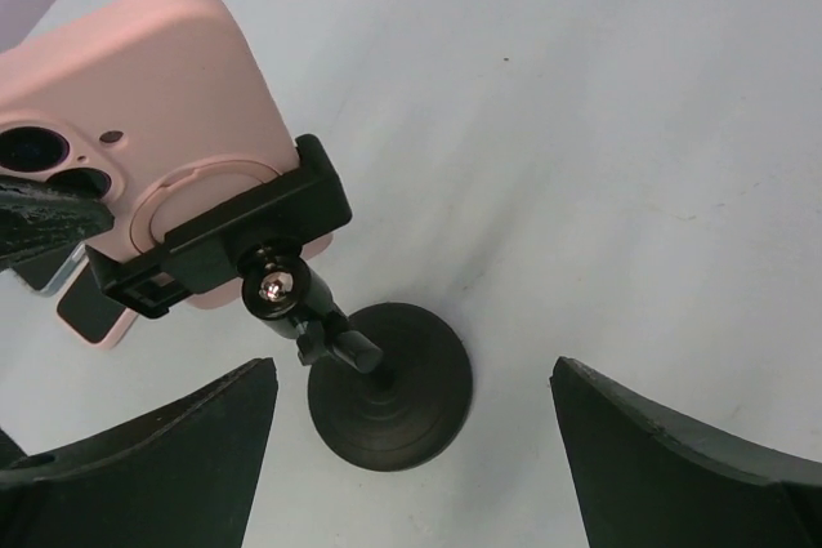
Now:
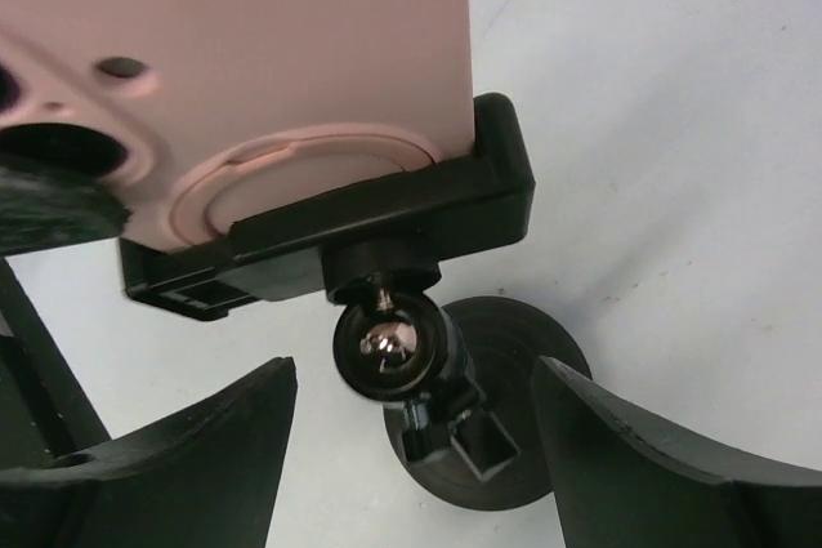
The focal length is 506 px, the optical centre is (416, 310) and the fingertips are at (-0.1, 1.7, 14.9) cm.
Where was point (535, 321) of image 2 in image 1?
[416, 316]
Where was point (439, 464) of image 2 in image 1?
[362, 438]
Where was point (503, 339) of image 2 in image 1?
[395, 334]
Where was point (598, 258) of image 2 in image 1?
[452, 262]
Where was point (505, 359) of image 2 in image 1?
[400, 348]
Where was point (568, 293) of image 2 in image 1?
[437, 292]
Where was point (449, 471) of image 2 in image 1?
[370, 441]
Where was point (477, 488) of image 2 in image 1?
[397, 452]
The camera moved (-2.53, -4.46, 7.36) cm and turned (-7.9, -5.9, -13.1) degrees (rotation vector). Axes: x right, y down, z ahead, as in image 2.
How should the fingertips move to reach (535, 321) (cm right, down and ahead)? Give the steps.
Match in image 1: (416, 316)
Lens distortion: small
Without the rotation = (416, 316) rotated by (7.9, 5.9, 13.1) degrees = (475, 252)
Shift in y = 252 − 321 = -69 px
Pixels from centre = 252 − 310 = -58 px
Depth = (focal length × move down − pixels from centre × move ahead) ÷ shift = (506 × (-4.46) − (-58) × 7.36) ÷ (-69) = (-2256.76 − (-426.88)) ÷ (-69) = -1829.88 ÷ (-69) = 26.5 cm
Right of the camera = (x − centre x) × depth ÷ focal length = (535 − 416) × 26.5 ÷ 506 = 6.2 cm
Down from the camera = (y − centre y) × depth ÷ focal length = (321 − 310) × 26.5 ÷ 506 = 0.6 cm
Offset = (right, down, depth) − fingertips = (6.2, 0.6, 26.5) − (-0.1, 1.7, 14.9) = (6.3, -1.1, 11.6) cm
Between the fingers? no
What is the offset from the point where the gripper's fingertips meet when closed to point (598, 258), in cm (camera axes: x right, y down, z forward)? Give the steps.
Match in image 1: (452, 262)
Lens distortion: small
Without the rotation = (452, 262) rotated by (7.9, 5.9, 13.1) degrees = (524, 206)
Shift in x = 524 − 598 = -74 px
Pixels from centre = 524 − 416 = 108 px
Depth = (focal length × move right − pixels from centre × move ahead) ÷ shift = (506 × (-2.53) − 108 × 7.36) ÷ (-74) = (-1280.18 − 794.88) ÷ (-74) = -2075.06 ÷ (-74) = 28.0 cm
Right of the camera = (x − centre x) × depth ÷ focal length = (598 − 416) × 28.0 ÷ 506 = 10.1 cm
Down from the camera = (y − centre y) × depth ÷ focal length = (258 − 310) × 28.0 ÷ 506 = -2.9 cm
Offset = (right, down, depth) − fingertips = (10.1, -2.9, 28.0) − (-0.1, 1.7, 14.9) = (10.2, -4.6, 13.1) cm
Between the fingers? no
